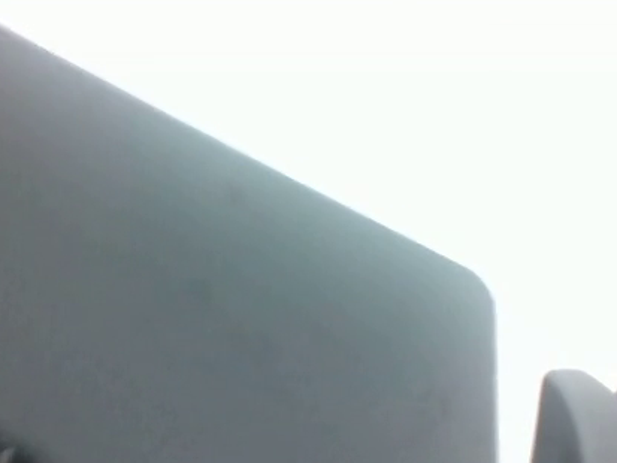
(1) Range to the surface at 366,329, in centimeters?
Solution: Around 66.1 centimeters.
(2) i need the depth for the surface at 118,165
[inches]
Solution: Around 24.9 inches.
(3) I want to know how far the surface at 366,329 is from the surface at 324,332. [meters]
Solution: Around 0.039 meters.
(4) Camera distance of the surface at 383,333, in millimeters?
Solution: Around 667 millimeters.
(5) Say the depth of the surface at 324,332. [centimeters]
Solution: Around 63.7 centimeters.
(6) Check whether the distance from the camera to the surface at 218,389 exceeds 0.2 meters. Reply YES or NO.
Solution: YES.
